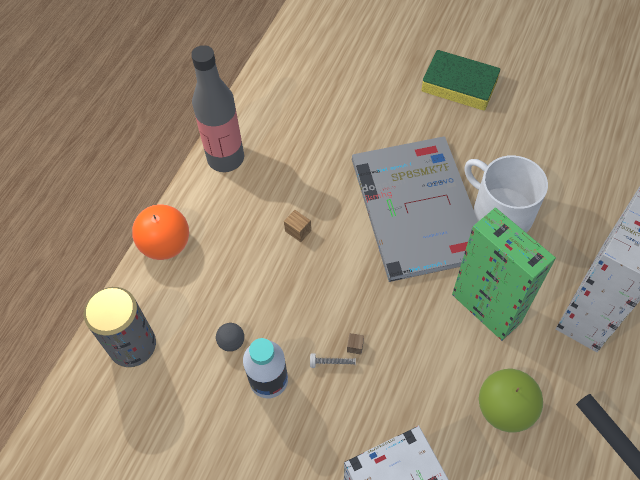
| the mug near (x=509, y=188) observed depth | 114 cm. |
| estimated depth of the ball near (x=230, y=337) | 99 cm. |
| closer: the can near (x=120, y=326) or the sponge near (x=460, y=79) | The can. |
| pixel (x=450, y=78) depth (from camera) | 122 cm. |
